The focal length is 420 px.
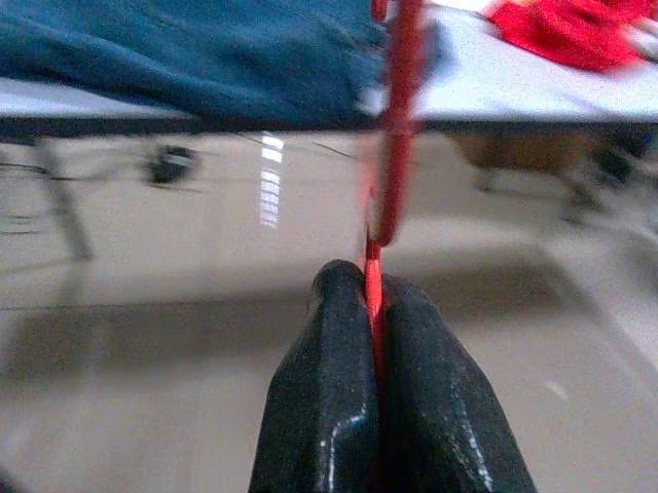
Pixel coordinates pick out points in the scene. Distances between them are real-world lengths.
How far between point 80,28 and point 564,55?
43.8cm

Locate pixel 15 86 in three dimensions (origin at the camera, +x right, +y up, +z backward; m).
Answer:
(-0.187, 0.094, -0.244)

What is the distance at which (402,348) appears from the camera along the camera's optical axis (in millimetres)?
66

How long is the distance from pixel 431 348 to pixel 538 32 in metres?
0.491

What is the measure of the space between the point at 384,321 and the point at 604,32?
528 millimetres

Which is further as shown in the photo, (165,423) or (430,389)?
(165,423)

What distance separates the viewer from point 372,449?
0.182 feet

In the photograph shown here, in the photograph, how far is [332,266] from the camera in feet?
0.297

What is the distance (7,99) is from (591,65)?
495mm

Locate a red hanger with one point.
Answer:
[395, 112]

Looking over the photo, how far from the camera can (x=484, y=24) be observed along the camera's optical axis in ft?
1.518

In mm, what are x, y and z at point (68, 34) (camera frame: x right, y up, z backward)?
(-158, 126, -247)

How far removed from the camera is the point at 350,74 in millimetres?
278

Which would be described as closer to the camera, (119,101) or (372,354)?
(372,354)

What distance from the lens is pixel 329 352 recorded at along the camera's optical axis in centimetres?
6.3

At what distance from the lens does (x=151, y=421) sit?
793 mm

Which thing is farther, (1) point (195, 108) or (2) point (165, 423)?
(2) point (165, 423)

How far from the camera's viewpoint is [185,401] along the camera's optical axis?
0.820 metres
